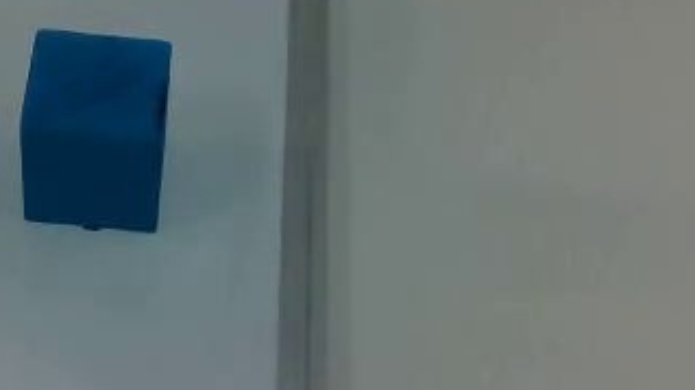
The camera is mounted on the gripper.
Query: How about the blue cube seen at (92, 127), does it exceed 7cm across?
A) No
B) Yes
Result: A)
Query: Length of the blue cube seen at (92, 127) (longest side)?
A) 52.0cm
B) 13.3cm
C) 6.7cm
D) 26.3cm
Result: C)
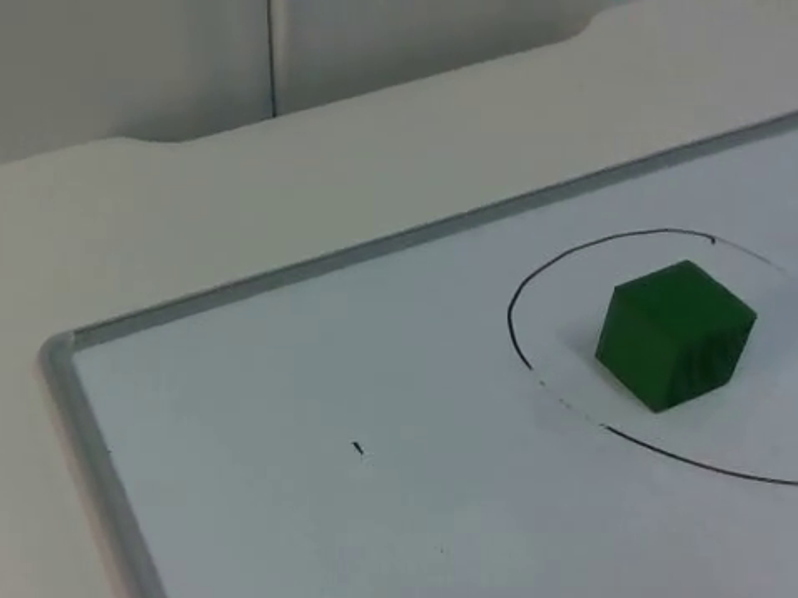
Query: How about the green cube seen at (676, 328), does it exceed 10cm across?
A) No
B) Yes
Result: A)
